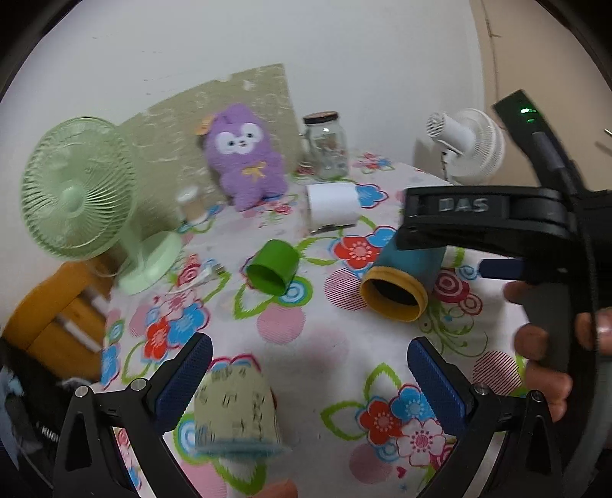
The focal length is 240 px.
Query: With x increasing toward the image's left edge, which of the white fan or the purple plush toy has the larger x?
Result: the purple plush toy
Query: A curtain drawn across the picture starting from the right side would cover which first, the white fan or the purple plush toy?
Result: the white fan
